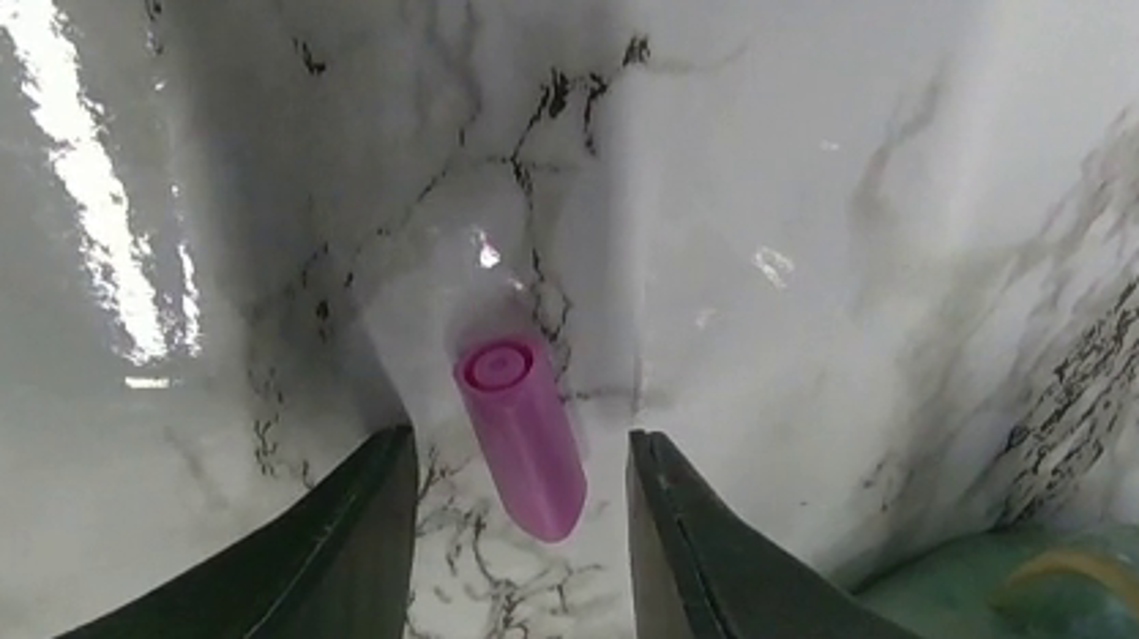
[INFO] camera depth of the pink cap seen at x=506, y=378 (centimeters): 13.6
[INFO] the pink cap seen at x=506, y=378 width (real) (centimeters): 1.2
